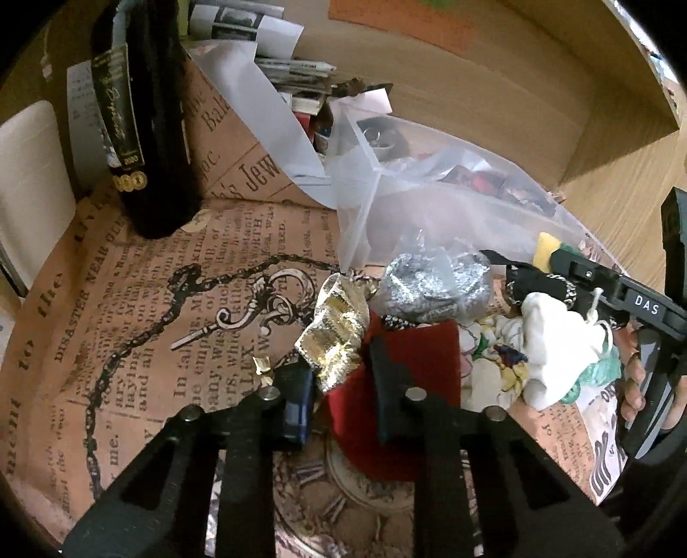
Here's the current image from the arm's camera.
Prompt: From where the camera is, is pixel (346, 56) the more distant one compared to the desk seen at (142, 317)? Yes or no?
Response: yes

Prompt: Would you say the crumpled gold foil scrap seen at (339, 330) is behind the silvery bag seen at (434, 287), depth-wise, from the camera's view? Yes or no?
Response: no

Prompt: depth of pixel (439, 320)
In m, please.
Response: 0.141 m

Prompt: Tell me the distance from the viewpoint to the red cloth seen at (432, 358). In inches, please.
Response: 4.1 in

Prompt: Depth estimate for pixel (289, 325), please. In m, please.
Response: 0.144 m

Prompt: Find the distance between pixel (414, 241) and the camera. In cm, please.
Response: 16.9 cm

